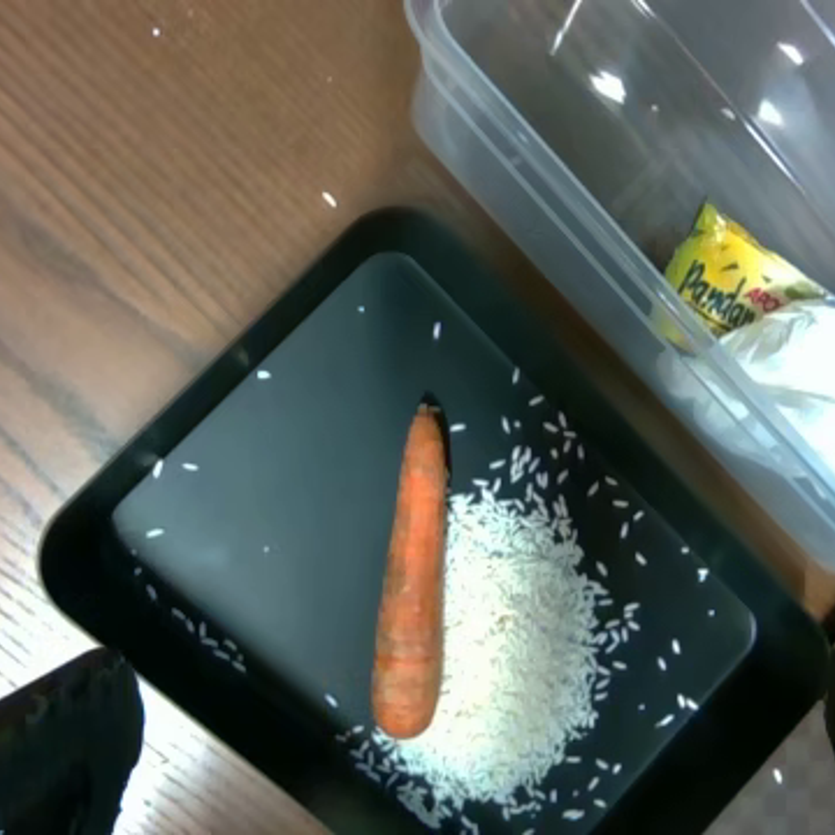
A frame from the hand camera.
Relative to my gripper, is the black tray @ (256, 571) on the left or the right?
For the black tray @ (256, 571), it's left.
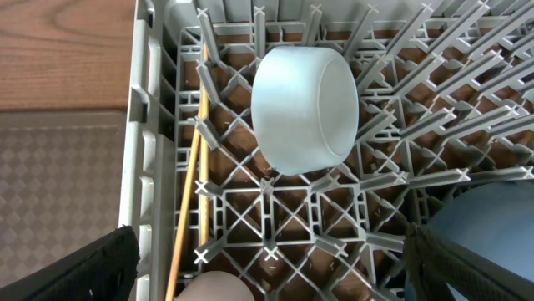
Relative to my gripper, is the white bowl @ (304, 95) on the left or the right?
For the white bowl @ (304, 95), it's right.
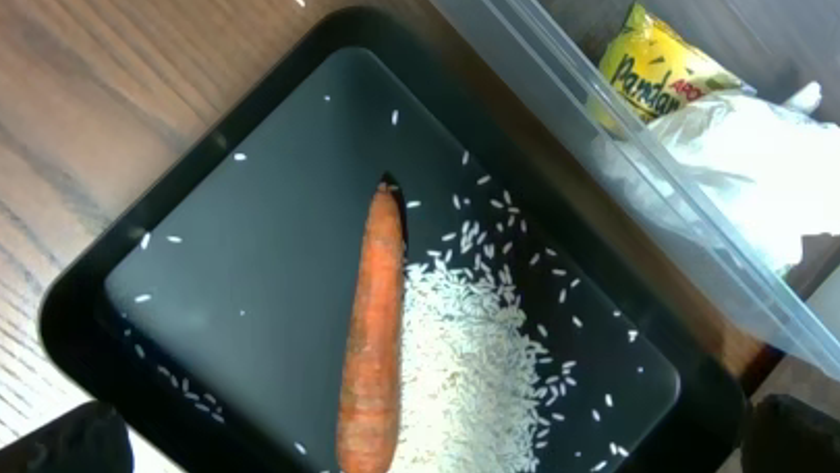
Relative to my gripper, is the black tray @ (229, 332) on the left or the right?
For the black tray @ (229, 332), it's left.
